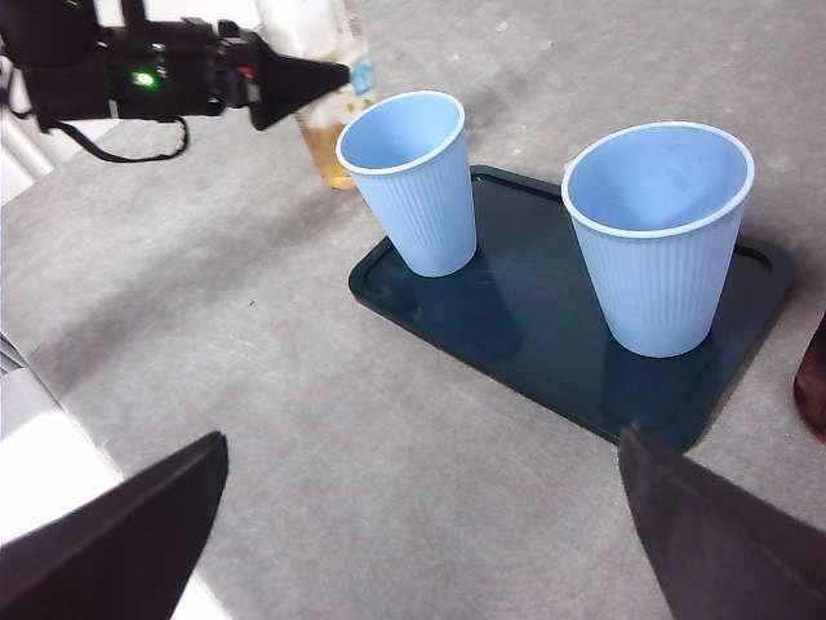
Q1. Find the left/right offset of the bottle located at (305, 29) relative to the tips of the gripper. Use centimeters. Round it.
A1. left 8 centimeters

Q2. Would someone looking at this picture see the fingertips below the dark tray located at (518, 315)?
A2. yes

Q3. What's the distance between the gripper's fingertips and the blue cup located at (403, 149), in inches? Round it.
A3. 12 inches

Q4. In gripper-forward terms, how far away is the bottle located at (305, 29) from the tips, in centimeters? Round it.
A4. 35 centimeters

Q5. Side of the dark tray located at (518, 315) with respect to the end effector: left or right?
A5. right

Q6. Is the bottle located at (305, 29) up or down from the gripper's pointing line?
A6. up

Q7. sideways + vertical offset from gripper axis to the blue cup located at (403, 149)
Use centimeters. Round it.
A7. left 1 centimeter; up 3 centimeters

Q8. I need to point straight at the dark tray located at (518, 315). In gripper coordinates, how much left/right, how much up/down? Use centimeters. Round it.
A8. right 6 centimeters; down 7 centimeters

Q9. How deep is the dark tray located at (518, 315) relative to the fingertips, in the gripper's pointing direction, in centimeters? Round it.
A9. 25 centimeters

